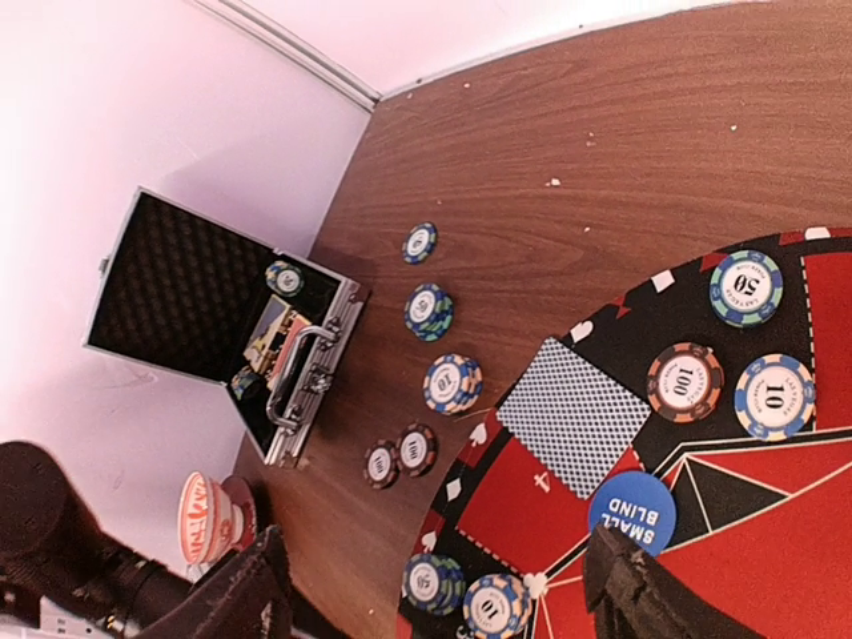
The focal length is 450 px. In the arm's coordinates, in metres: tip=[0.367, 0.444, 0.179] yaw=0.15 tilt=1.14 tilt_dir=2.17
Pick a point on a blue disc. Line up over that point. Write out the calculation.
Blue disc: pixel (634, 502)
Going straight down, the gripper lands at: (655, 539)
Gap right in the image ≈ -0.008 m
Gap up in the image ≈ 0.021 m
Image right, in the arm's axes = (cos(yaw), sin(yaw)) = (cos(0.15), sin(0.15)) = (0.989, 0.149)
Image up, in the arm's axes = (-sin(yaw), cos(yaw)) = (-0.149, 0.989)
Move = gap right × image right + gap up × image up = -0.008 × (0.989, 0.149) + 0.021 × (-0.149, 0.989) = (-0.011, 0.020) m
Target = tip + move = (0.367, 0.444) + (-0.011, 0.020) = (0.356, 0.464) m
Length of the move = √((-0.011)² + 0.020²) = 0.023 m
Lined up before moving (within 0.02 m)? 0.023 ≥ 0.02, so no
